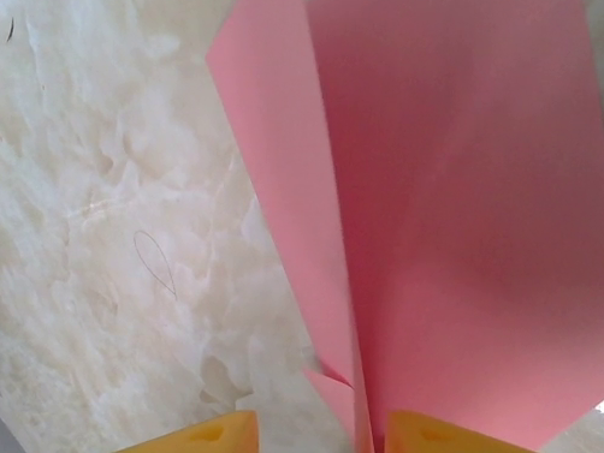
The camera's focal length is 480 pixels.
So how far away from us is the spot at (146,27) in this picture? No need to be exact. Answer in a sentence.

Seen from the camera, the spot at (146,27) lies at a depth of 15 centimeters.

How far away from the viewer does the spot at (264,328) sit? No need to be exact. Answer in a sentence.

Relative to the camera, the spot at (264,328) sits at a depth of 17 centimeters.

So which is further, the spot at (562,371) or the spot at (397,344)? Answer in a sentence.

Out of the spot at (562,371) and the spot at (397,344), the one further from the camera is the spot at (397,344).

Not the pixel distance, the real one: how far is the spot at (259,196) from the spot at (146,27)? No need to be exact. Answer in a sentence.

Measured point to point, the spot at (259,196) and the spot at (146,27) are 6 centimeters apart.

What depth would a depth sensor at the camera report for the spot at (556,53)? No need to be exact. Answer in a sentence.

The distance from the camera to the spot at (556,53) is 9 centimeters.

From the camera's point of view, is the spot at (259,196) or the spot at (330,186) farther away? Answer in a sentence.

From the camera's viewpoint, the farther of the spot at (330,186) and the spot at (259,196) is the spot at (259,196).

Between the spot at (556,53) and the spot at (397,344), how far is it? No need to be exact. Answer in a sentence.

distance from the spot at (397,344) to the spot at (556,53) is roughly 8 centimeters

